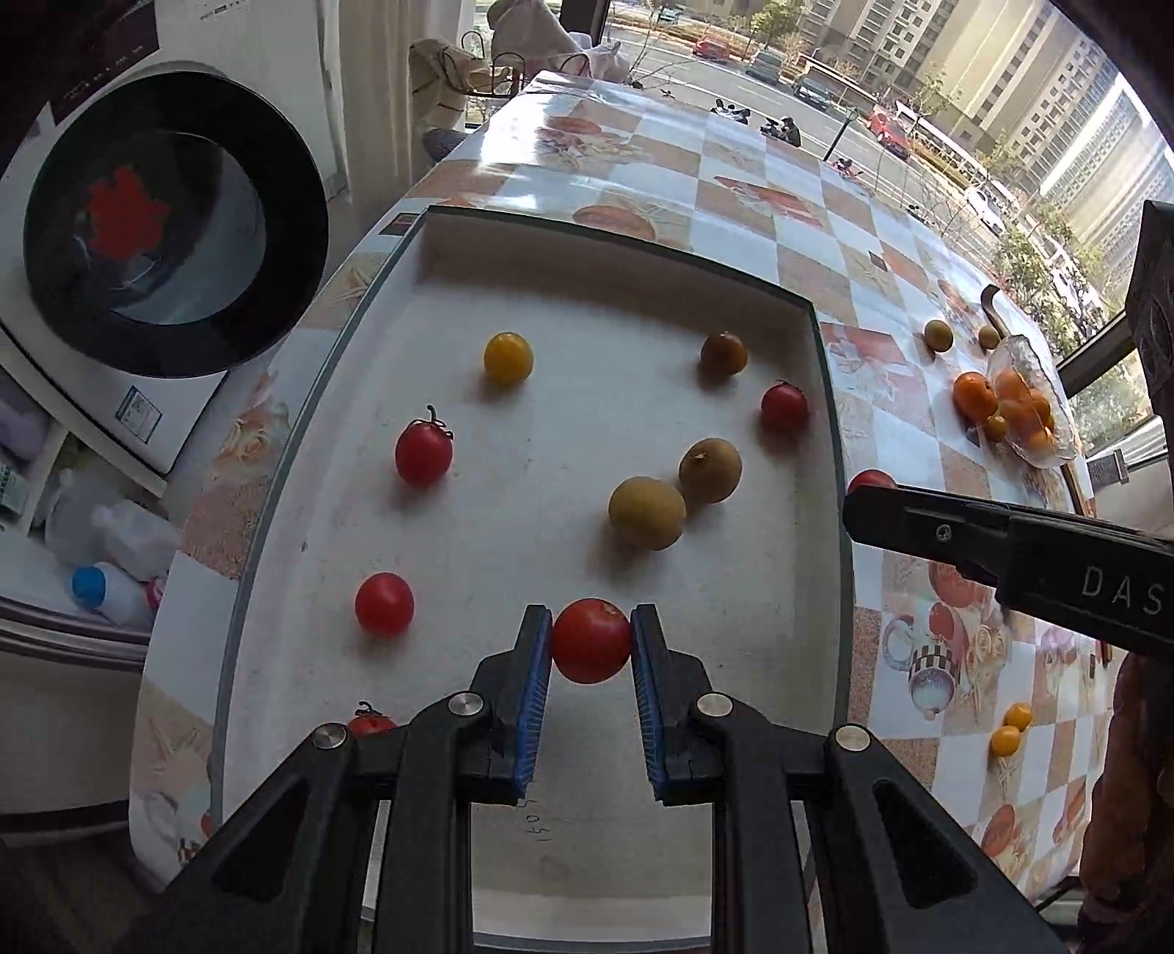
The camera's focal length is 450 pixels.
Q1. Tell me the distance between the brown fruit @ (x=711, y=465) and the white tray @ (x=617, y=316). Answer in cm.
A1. around 9.9 centimetres

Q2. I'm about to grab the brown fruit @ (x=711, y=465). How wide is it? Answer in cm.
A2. around 2.5 centimetres

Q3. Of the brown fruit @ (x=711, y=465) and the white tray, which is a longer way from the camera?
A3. the white tray

